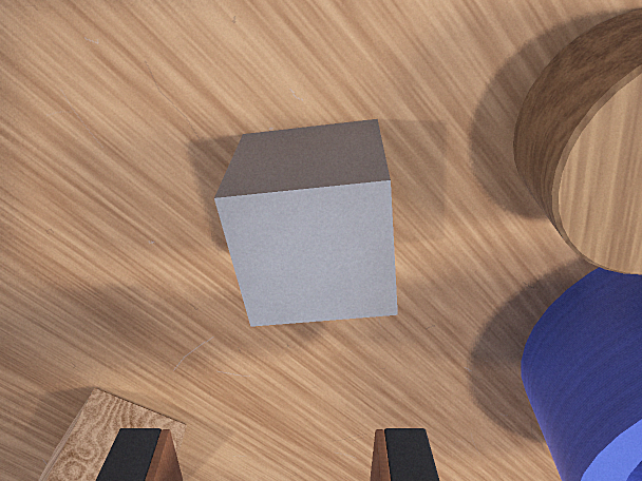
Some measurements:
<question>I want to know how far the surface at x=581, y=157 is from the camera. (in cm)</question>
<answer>9.8 cm</answer>
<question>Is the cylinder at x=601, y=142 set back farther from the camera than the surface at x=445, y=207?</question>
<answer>no</answer>
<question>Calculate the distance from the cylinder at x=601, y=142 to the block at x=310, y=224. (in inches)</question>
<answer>2.4 in</answer>
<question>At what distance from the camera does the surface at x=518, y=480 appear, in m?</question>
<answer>0.216 m</answer>
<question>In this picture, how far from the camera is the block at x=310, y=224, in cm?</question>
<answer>10.1 cm</answer>
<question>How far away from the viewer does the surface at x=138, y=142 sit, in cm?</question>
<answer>13.1 cm</answer>
